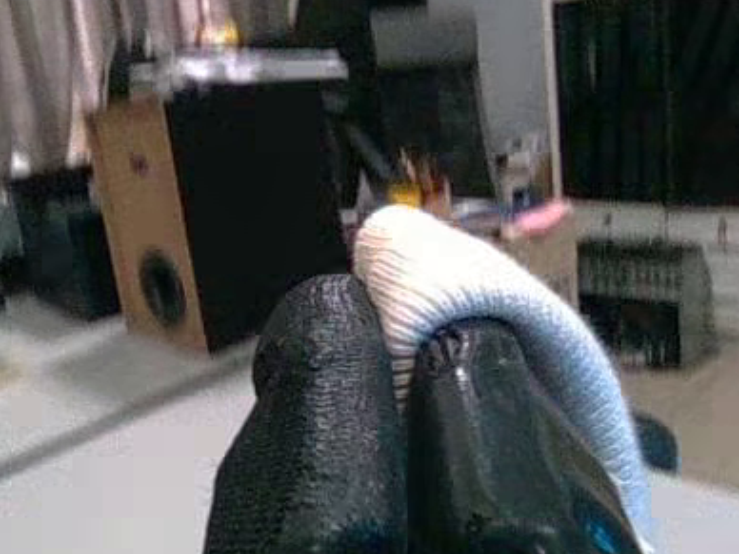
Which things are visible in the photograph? The photograph shows two gripper fingers, a white ribbed fabric item, a box resembling a loudspeaker, a curtain, and a cluttered surface in the background.
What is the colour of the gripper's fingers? Black
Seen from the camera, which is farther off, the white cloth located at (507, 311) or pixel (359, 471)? The white cloth located at (507, 311).
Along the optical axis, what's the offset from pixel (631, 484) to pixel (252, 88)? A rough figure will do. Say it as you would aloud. Eight hundred sixty-one millimetres.
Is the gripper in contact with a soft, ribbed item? Yes, it is.
